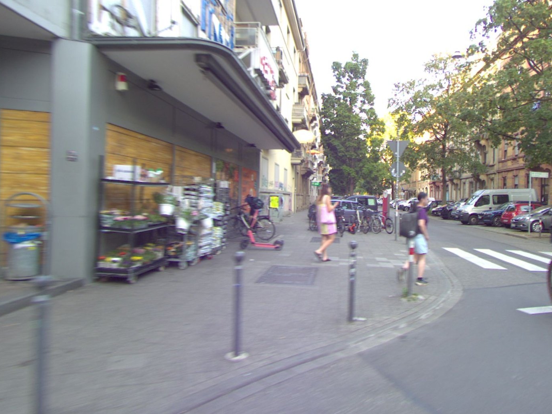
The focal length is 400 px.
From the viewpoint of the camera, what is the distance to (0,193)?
19.6 ft

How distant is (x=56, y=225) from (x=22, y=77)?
2.08 metres

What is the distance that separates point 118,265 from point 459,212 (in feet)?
85.4

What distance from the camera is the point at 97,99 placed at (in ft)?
20.5

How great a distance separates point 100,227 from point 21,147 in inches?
59.4

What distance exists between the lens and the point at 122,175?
6341 mm

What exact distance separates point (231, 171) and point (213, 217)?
5.24m

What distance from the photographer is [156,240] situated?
25.7ft

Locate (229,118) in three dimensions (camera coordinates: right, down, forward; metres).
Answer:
(-1.34, -2.49, 11.69)

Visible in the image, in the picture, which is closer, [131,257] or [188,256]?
[131,257]

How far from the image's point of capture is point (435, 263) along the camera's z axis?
8668 millimetres

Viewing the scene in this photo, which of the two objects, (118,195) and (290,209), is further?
(290,209)

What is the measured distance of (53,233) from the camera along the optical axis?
6022 mm

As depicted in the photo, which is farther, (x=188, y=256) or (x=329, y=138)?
(x=329, y=138)

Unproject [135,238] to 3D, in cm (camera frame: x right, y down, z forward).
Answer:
(-256, 54, 758)

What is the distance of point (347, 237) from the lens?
46.1 feet

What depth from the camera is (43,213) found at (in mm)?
6141

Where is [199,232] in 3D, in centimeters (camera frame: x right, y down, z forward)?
(-152, 49, 814)

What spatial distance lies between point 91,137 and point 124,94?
1279 millimetres

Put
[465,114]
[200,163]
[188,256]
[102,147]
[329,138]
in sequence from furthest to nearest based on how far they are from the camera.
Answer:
[329,138] > [465,114] > [200,163] > [188,256] > [102,147]

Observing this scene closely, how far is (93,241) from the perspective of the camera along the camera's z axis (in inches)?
247

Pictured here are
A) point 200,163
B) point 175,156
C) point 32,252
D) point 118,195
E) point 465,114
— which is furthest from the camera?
point 465,114

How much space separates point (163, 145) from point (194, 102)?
167cm
